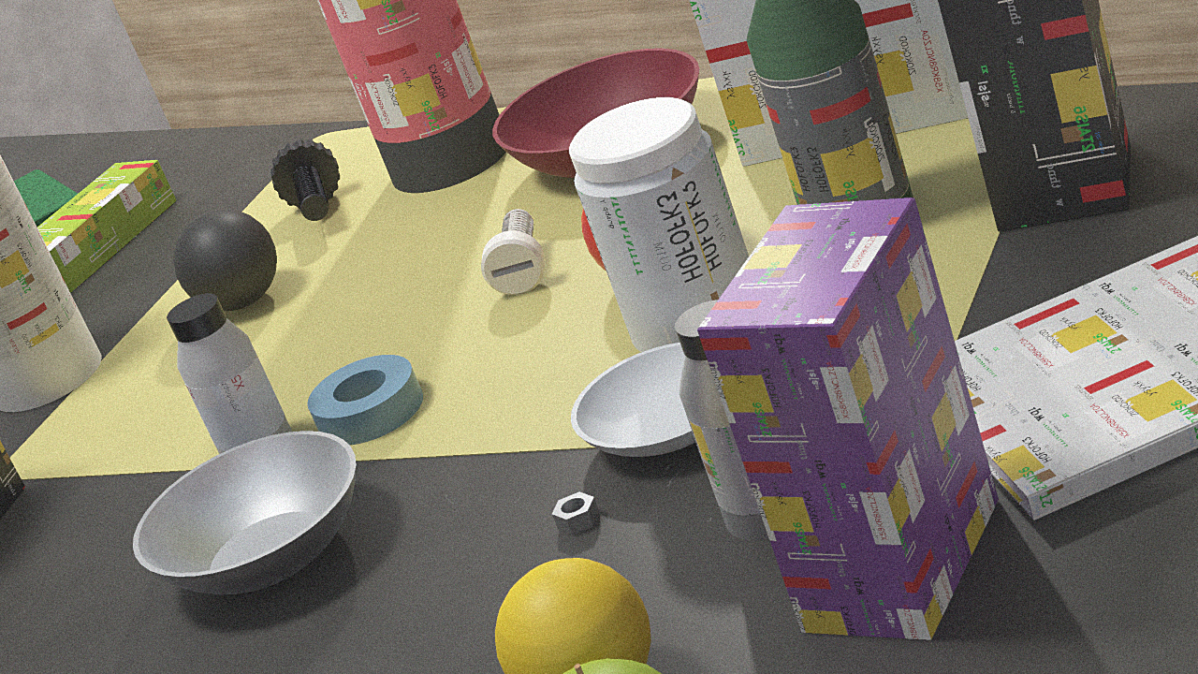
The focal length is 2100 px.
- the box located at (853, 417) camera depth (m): 0.824
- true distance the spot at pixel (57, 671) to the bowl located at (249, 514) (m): 0.130
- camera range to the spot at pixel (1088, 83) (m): 1.092
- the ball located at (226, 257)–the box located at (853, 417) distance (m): 0.625
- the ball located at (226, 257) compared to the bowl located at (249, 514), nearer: bowl
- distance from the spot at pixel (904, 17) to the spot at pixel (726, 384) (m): 0.480
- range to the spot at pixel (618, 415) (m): 1.101
